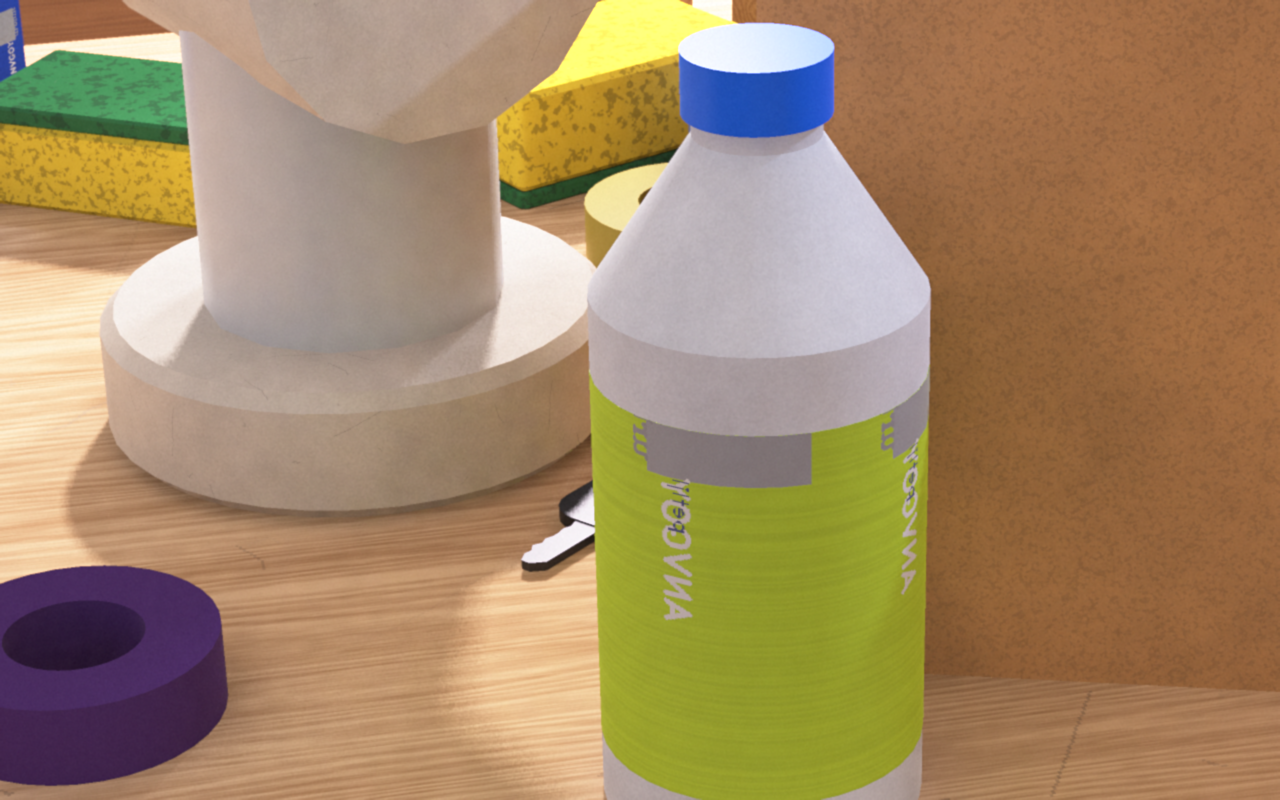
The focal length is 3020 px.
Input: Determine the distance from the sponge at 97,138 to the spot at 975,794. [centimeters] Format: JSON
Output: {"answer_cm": 42.4}
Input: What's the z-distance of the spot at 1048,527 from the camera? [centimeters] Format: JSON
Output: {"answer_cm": 67.1}
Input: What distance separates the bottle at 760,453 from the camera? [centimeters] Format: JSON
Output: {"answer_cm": 58.1}
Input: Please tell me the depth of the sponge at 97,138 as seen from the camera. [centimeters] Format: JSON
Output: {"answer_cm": 95.0}
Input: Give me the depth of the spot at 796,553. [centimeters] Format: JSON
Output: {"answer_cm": 59.1}
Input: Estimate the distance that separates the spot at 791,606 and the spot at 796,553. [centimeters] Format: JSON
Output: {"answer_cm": 1.2}
